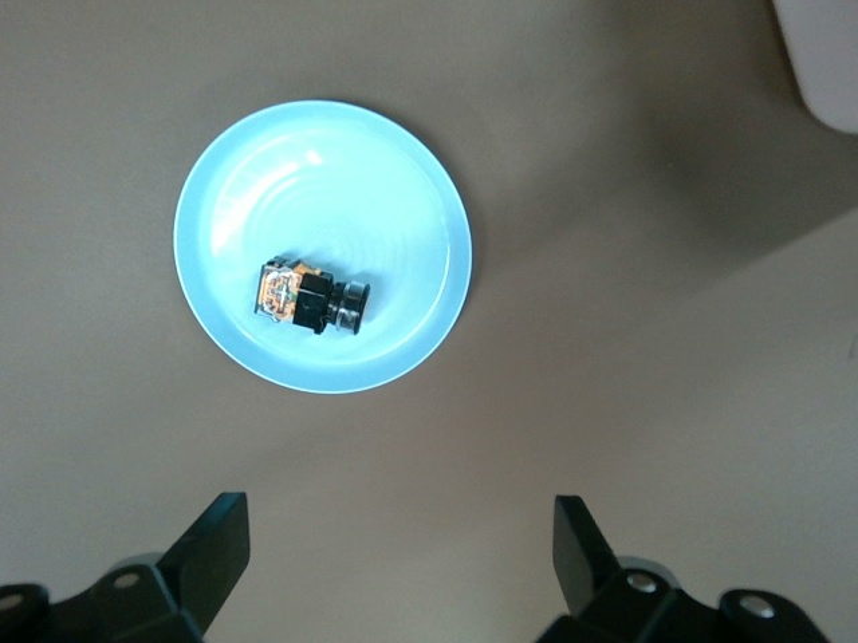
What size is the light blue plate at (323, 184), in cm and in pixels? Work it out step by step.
Physical size ≈ 18.4 cm
Opposite edges: (174, 246), (471, 246)
Size in the image = 471 − 174 = 297 px
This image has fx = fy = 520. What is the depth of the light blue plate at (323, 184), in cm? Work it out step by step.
Distance = focal length × physical size ÷ size in the image = 520 × 18.4 ÷ 297 = 32.2 cm
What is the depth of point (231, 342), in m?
0.346
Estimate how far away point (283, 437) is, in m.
0.388
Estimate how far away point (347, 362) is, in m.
0.363
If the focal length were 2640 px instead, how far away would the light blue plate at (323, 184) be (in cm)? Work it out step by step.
Distance = focal length × physical size ÷ size in the image = 2640 × 18.4 ÷ 297 = 163.6 cm
